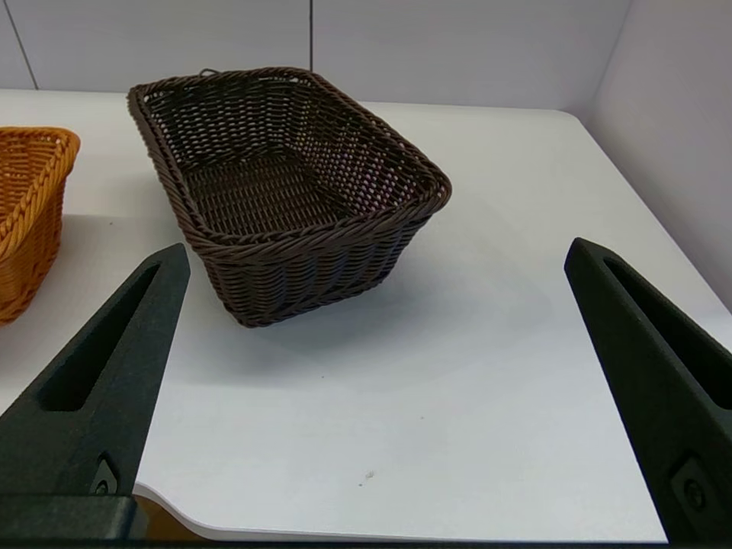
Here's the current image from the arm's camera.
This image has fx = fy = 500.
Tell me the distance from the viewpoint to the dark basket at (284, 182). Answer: 608 millimetres
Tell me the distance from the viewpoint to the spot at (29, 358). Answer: 374 millimetres
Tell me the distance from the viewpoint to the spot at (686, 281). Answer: 572 millimetres
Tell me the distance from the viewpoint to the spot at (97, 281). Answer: 452 millimetres
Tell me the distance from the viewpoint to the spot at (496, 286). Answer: 524 millimetres
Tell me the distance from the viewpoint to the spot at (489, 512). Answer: 339 millimetres
